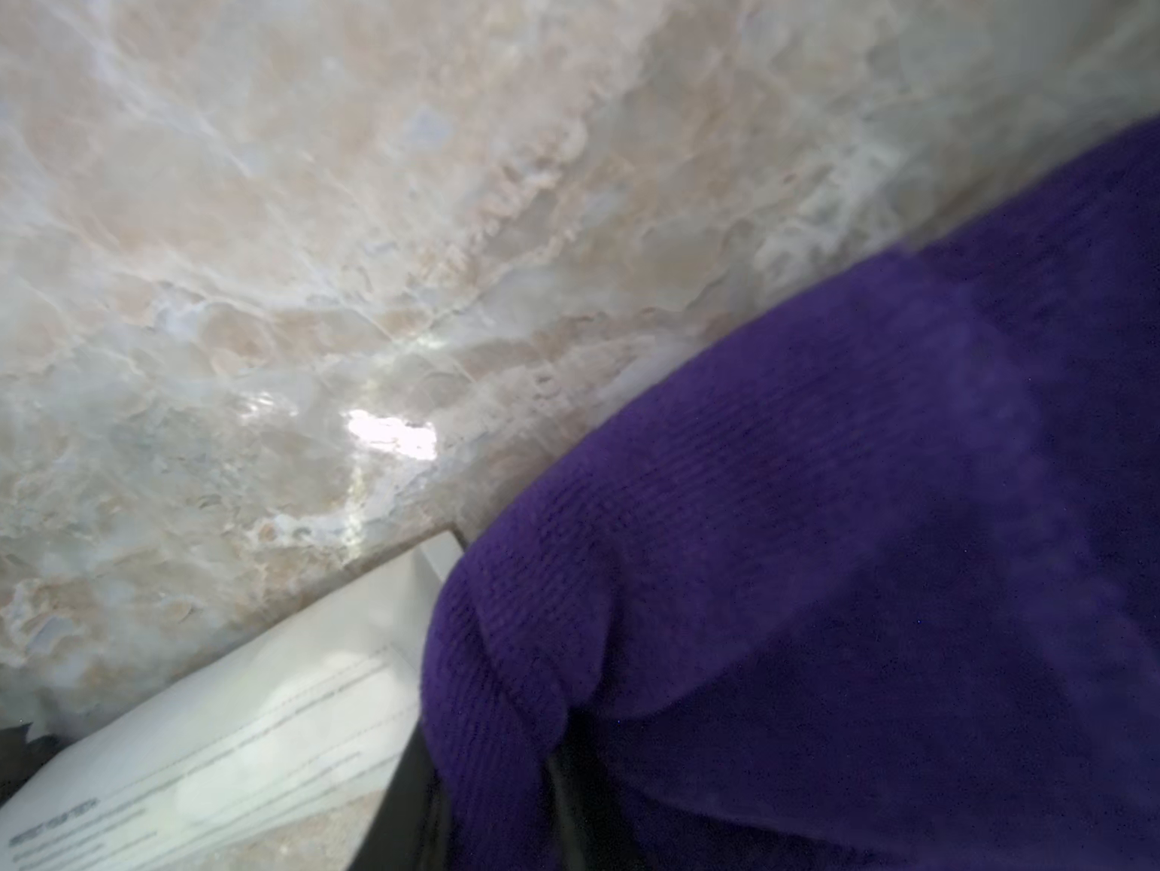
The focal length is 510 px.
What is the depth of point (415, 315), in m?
0.082
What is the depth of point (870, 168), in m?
0.067
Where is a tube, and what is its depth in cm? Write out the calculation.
Location: (220, 756)
Edges: (186, 676), (274, 829)
Size in the image = sqrt((274 - 186)**2 + (829 - 676)**2) = 177 px
Physical size ~ 3.7 cm
Depth = focal length * physical size / size in the image = 510 * 3.7 / 177 = 10.7 cm
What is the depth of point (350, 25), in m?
0.067
